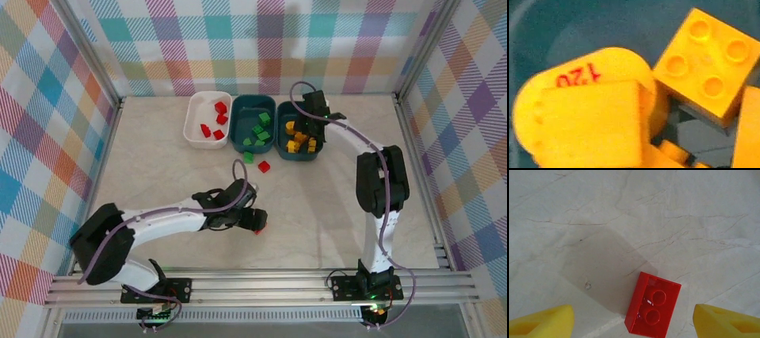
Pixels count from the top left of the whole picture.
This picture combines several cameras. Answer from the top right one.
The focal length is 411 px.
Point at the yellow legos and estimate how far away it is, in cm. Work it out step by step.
Pixel: (708, 60)
Opposite edges: (687, 102), (728, 25)
Size in the image = √((728 - 687)² + (102 - 25)²) = 87 px
Real size ≈ 3.3 cm
Distance from the camera = focal length · real size / size in the image = 411 · 3.3 / 87 = 15.6 cm
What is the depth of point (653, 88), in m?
0.160
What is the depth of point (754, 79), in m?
0.168
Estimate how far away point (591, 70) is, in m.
0.170
